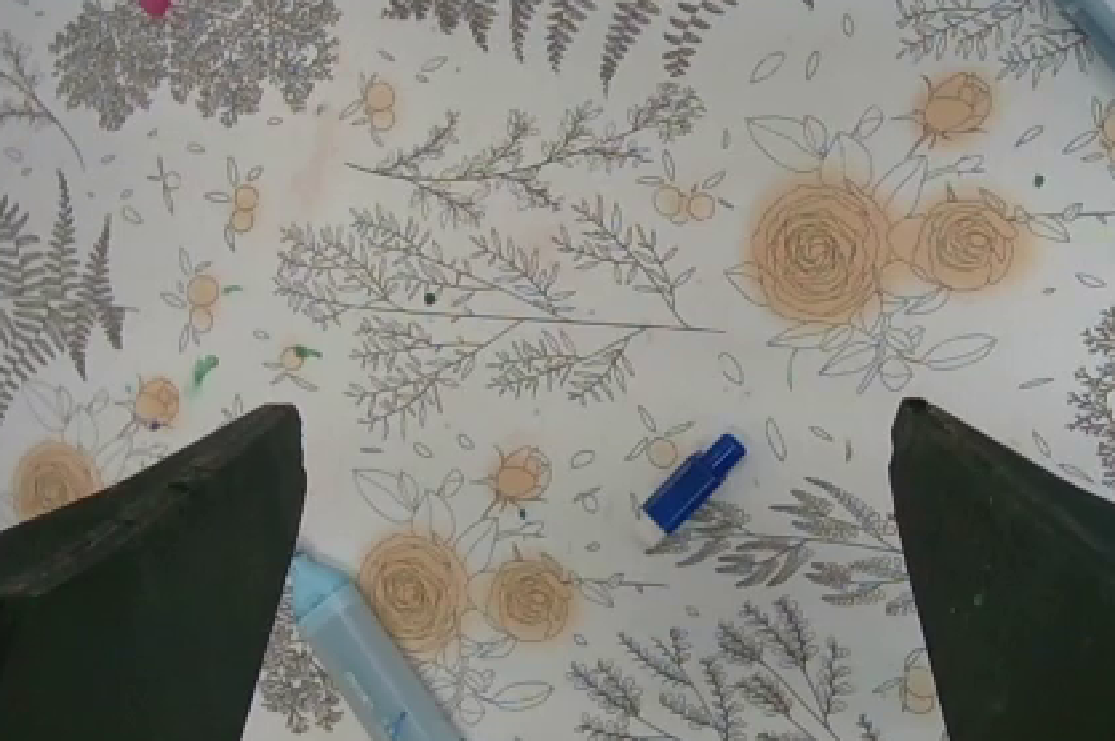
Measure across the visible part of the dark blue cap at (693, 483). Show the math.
Real size ≈ 3.4 cm
Endpoints: (654, 523), (737, 440)
Apparent size = √((737 − 654)² + (523 − 440)²) = 117 px
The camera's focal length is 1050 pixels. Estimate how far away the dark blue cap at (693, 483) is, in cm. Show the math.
Depth = focal length × real size ÷ apparent size = 1050 × 3.4 ÷ 117 = 30.5 cm
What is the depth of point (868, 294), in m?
0.304
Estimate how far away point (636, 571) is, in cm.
32.2
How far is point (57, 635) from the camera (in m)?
0.084
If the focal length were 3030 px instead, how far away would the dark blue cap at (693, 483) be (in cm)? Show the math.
Depth = focal length × real size ÷ apparent size = 3030 × 3.4 ÷ 117 = 88.1 cm
